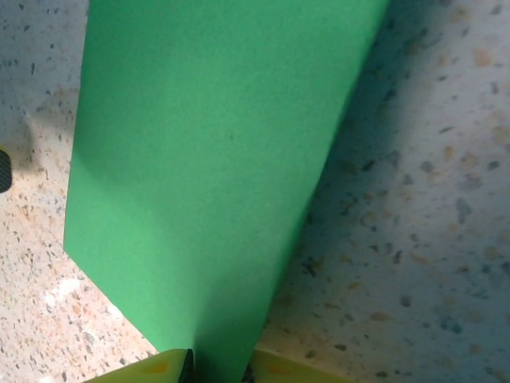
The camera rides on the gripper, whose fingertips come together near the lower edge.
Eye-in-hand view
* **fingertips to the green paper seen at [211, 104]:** 6.4 cm
